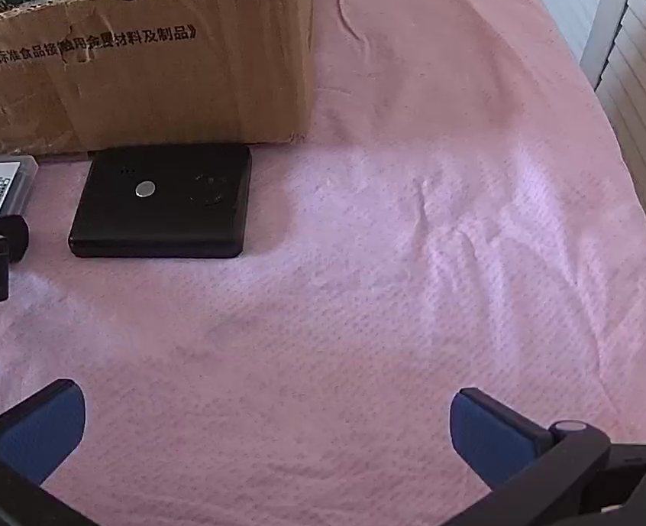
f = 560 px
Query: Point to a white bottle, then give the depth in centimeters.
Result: I can't spot any white bottle.
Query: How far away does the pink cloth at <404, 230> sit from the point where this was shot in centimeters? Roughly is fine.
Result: ~21 cm
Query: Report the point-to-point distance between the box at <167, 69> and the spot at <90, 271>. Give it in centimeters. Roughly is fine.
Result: ~8 cm
